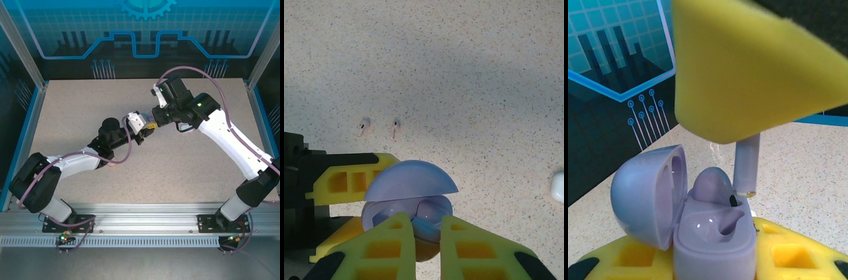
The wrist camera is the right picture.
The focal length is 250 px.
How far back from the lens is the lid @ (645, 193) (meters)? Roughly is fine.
roughly 0.06 m
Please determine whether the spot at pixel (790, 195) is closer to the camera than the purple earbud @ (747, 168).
no
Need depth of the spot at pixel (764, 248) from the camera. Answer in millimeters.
roughly 63 mm
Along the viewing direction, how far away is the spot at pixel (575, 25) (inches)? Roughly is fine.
roughly 19 in
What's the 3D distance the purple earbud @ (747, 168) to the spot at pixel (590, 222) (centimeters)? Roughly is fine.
roughly 48 cm
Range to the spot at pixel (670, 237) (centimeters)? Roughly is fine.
roughly 6 cm
